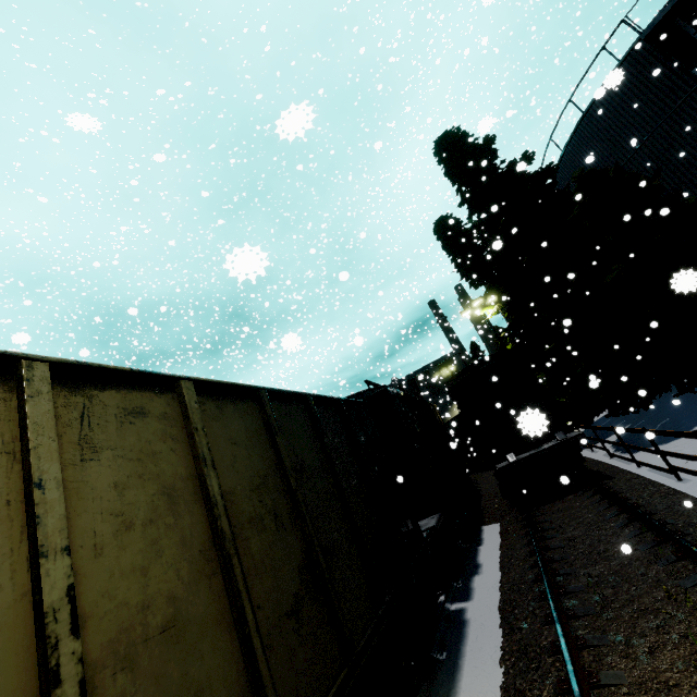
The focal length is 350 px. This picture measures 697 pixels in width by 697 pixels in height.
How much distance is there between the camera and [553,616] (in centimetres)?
482

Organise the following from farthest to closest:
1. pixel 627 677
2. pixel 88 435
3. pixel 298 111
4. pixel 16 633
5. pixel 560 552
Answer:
pixel 560 552
pixel 627 677
pixel 88 435
pixel 16 633
pixel 298 111

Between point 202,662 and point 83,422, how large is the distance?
1698mm

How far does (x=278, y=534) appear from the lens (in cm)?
333

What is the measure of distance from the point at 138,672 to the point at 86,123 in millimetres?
3066

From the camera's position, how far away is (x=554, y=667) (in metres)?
4.25

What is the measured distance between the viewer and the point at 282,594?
3.01 meters

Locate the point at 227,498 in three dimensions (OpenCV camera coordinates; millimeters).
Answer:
(-1048, 1292, 3008)

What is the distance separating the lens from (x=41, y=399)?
2064 millimetres

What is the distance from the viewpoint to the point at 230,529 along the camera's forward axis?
9.09ft

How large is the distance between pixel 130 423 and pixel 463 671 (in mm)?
5687

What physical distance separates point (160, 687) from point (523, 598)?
21.1 ft

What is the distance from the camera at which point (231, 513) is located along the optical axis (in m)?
2.97

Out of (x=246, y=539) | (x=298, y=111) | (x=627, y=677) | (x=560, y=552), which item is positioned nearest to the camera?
(x=298, y=111)

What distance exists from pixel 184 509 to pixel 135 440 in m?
0.63

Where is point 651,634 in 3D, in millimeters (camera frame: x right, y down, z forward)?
(3573, 3368, 4105)

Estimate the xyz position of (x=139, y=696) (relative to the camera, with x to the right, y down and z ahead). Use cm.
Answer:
(-110, 183, 183)

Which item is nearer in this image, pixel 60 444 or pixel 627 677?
pixel 60 444

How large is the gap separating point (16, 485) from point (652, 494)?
1113 cm

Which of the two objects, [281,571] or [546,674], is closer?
[281,571]

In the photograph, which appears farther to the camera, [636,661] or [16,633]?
[636,661]

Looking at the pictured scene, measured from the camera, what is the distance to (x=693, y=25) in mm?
12172

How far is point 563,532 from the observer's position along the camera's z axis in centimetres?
820
